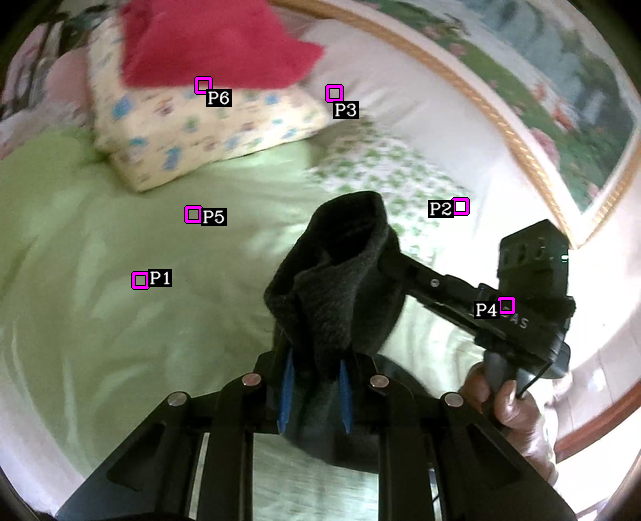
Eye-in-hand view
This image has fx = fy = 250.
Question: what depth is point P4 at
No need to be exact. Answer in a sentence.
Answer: In camera coordinates, point P4 has a depth of 12 cm.

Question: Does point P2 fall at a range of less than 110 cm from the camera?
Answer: Yes.

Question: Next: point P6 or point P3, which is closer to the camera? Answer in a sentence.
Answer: Of point P6 and point P3, the lower depth value goes to point P6.

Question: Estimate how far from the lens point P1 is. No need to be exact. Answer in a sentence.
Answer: From the viewpoint of this photo, point P1 is 20 cm away.

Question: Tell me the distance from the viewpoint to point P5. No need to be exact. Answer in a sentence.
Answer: The camera's distance to point P5 comes out to 29 cm.

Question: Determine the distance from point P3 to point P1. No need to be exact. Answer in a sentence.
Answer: The actual distance between point P3 and point P1 is close to 59 cm.

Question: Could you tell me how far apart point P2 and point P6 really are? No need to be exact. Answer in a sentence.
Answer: A straight line from point P2 to point P6 would be 61 cm long.

